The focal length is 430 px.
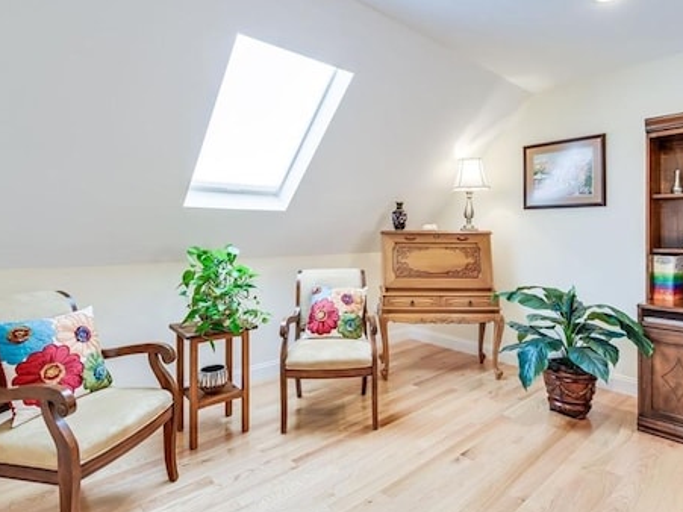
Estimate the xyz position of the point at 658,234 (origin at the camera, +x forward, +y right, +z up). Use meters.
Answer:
(2.61, 2.05, 0.14)

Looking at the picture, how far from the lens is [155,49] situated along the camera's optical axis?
6.42 ft

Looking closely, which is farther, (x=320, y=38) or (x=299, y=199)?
(x=299, y=199)

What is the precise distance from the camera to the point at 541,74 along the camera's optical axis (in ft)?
9.93

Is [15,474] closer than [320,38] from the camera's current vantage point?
Yes

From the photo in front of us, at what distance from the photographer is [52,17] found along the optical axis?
170 cm

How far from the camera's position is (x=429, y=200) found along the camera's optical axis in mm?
4051

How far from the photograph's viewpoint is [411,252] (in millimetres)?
3566

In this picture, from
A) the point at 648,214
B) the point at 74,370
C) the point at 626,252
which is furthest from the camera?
the point at 626,252

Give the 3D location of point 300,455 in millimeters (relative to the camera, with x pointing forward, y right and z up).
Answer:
(2345, -207, -1058)

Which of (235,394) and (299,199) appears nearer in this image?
(235,394)

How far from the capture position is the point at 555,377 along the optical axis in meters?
2.64

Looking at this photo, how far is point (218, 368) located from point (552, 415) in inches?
82.9

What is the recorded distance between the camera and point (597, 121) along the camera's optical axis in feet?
9.91

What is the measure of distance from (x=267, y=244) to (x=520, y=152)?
2265 millimetres

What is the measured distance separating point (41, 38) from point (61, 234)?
3.60ft

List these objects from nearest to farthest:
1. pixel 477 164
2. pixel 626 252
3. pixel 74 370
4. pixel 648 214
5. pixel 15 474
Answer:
pixel 15 474 < pixel 74 370 < pixel 648 214 < pixel 626 252 < pixel 477 164

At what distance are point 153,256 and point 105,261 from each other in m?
0.28

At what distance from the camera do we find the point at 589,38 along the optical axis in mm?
2427

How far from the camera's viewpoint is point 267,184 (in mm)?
3171

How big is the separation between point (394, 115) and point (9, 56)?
2096 mm

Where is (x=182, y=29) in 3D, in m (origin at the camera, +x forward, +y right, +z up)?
(1.93, -0.71, 1.02)

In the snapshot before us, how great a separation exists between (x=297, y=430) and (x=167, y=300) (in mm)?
1260
